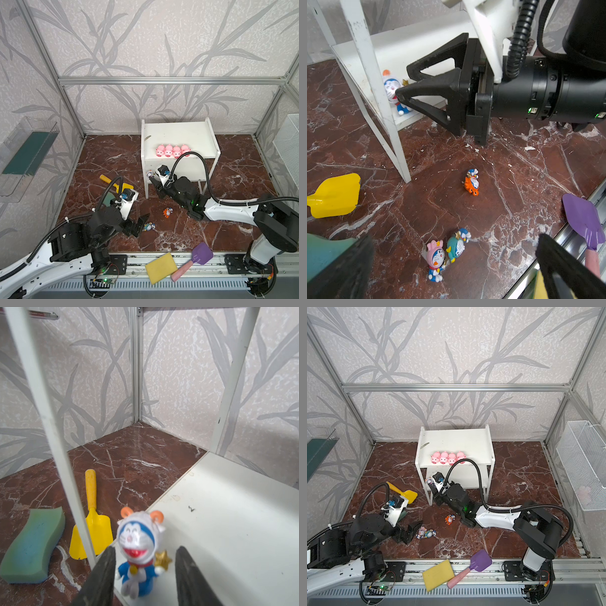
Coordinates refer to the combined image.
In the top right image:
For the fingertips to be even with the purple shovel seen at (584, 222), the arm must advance 155 mm.
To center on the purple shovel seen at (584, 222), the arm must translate right.
